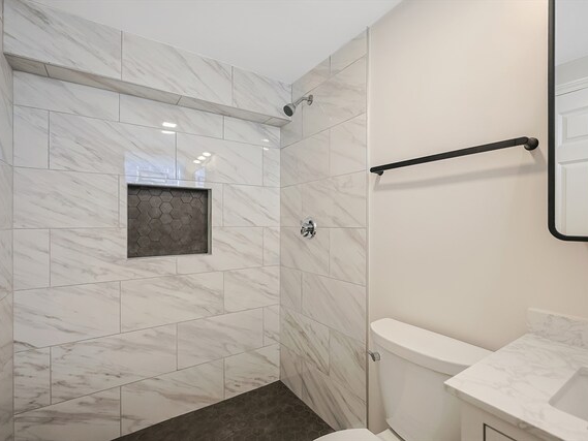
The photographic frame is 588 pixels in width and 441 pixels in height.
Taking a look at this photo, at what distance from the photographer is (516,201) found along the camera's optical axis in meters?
0.99

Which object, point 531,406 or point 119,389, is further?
point 119,389

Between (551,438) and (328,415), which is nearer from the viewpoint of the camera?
(551,438)

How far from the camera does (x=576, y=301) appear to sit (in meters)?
0.86

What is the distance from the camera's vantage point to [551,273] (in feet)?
2.98

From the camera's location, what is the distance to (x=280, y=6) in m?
1.44

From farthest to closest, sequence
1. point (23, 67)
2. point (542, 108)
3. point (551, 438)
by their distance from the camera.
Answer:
1. point (23, 67)
2. point (542, 108)
3. point (551, 438)

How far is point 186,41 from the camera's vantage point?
1.74 meters

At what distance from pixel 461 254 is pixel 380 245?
0.42 metres

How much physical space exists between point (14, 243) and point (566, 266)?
2368 millimetres

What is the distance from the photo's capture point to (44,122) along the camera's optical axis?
1588 millimetres

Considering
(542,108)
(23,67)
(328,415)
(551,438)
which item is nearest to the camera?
(551,438)

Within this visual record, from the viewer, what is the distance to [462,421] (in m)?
0.69

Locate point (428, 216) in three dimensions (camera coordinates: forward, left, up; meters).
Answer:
(1.27, -0.60, 0.02)

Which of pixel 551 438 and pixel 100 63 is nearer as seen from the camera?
pixel 551 438

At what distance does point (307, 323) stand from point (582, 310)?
1.47 metres

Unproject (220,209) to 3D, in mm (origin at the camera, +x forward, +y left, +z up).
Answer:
(2090, 524, 81)

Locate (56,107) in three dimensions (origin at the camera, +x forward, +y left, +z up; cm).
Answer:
(162, 130, 62)

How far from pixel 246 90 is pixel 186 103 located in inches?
16.3

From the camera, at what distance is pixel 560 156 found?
2.80 feet

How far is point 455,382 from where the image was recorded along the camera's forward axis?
70 cm

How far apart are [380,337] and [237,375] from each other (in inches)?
54.2

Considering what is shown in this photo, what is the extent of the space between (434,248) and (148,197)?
5.68 ft
